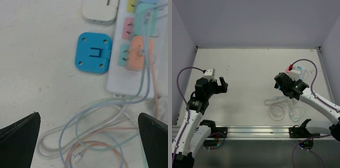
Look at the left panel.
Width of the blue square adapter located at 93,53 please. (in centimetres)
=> 6
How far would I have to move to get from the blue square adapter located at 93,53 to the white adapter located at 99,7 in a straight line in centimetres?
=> 8
